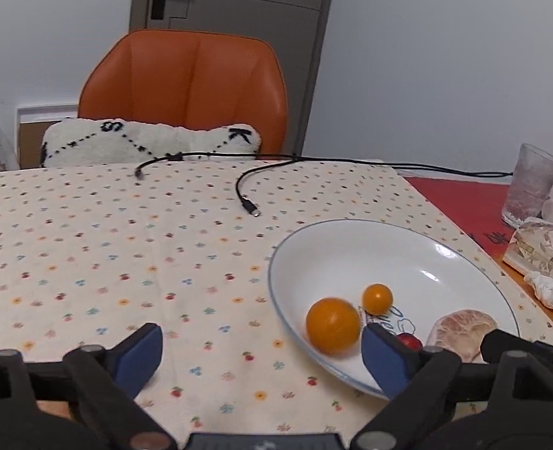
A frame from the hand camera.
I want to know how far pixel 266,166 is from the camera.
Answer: Approximately 543 millimetres
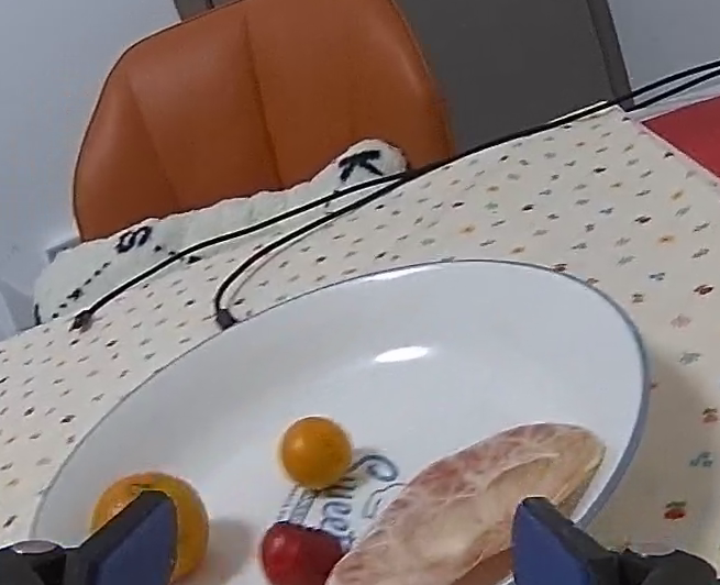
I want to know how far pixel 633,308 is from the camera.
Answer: Approximately 319 millimetres
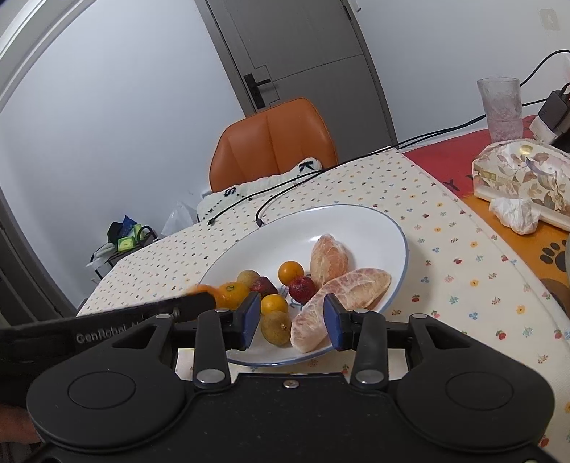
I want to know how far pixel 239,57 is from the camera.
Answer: Approximately 1382 millimetres
